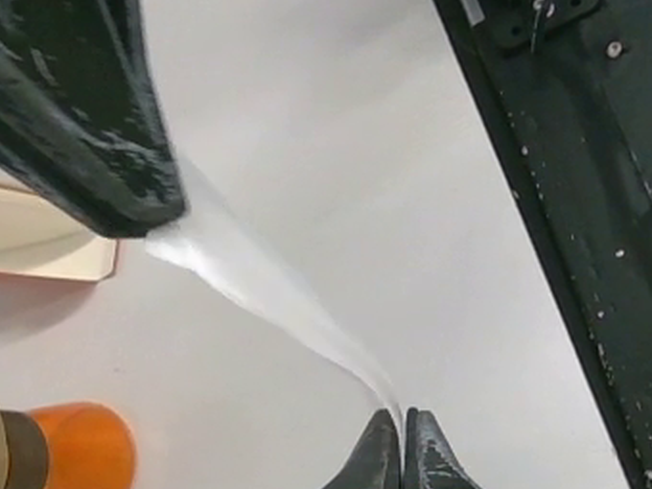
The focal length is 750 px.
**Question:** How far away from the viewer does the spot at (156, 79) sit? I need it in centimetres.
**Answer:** The depth is 62.7 cm.

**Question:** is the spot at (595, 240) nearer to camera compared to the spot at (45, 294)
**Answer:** yes

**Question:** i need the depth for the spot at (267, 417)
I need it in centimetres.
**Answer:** Approximately 50.6 cm.

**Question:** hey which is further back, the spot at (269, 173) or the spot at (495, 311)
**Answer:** The spot at (269, 173), it's more distant.

